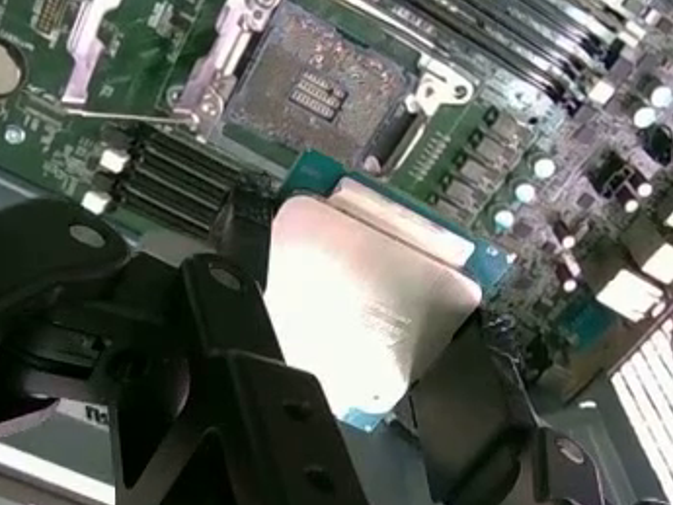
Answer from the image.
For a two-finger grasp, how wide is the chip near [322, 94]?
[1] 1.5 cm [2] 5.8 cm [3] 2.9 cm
2
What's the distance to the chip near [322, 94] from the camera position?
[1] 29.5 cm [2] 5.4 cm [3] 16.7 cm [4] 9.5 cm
1
